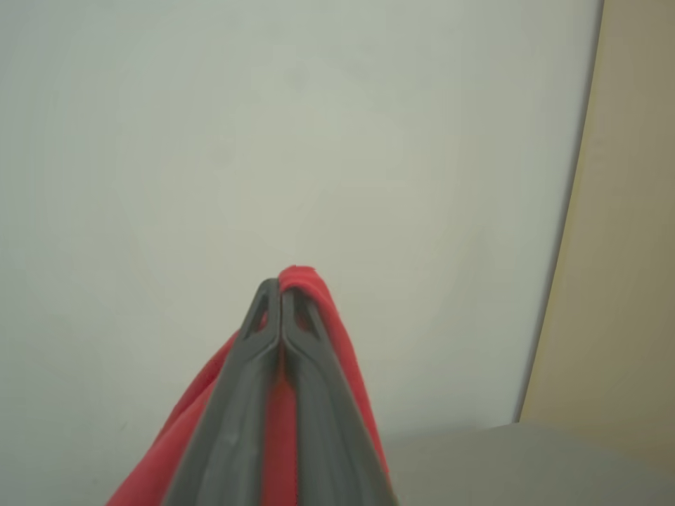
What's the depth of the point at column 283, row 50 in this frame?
48 centimetres
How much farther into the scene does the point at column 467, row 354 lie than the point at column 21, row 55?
39 centimetres
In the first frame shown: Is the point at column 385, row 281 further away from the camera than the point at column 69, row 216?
yes
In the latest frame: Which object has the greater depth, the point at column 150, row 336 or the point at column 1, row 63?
the point at column 150, row 336
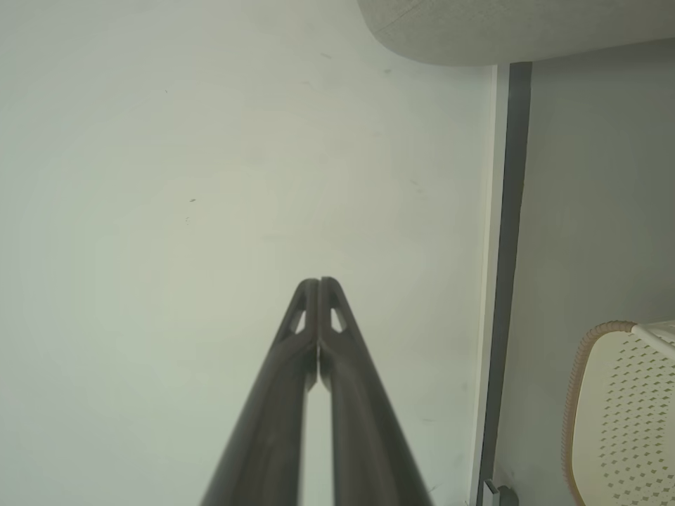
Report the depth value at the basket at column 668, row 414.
41 centimetres
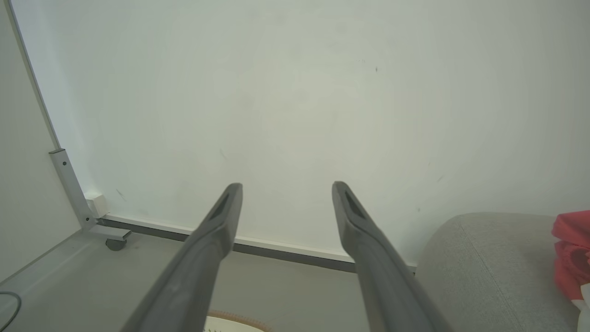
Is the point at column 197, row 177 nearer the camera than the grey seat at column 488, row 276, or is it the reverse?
the grey seat at column 488, row 276
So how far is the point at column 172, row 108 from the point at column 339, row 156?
48 centimetres
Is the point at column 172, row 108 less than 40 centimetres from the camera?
no
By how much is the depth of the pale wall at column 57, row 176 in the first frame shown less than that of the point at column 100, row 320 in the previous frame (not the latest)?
17 centimetres
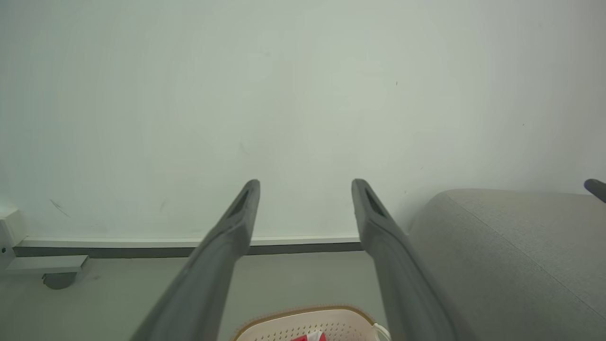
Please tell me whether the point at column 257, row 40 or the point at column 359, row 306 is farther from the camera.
the point at column 359, row 306
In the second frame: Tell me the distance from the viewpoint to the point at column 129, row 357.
59 centimetres
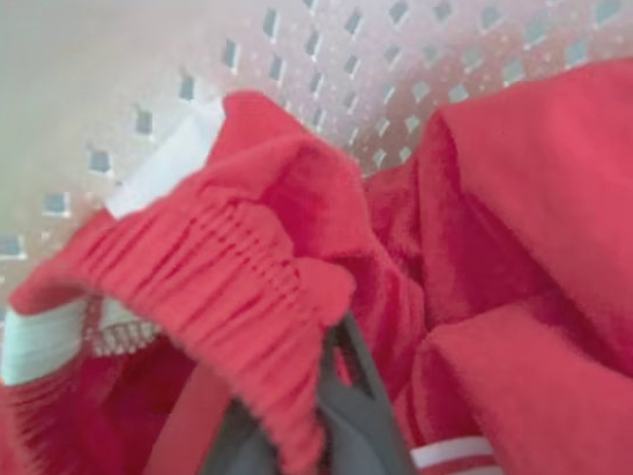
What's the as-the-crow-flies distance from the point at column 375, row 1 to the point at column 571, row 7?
4 centimetres
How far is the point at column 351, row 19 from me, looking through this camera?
14 centimetres
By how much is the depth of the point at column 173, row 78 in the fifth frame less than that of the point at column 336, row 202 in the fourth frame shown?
61 centimetres
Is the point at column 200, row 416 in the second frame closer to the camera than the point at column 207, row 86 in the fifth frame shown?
no
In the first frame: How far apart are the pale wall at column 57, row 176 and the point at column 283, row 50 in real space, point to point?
34 centimetres
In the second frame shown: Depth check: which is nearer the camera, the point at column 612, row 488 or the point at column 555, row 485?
the point at column 612, row 488
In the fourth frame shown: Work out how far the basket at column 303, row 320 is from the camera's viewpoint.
47 centimetres
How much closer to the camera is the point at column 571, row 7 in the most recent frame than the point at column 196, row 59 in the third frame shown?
43 centimetres
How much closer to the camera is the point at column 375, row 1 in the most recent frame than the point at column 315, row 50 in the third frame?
35 centimetres
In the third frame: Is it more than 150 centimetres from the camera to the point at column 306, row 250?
no
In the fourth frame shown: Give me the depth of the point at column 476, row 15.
58 centimetres
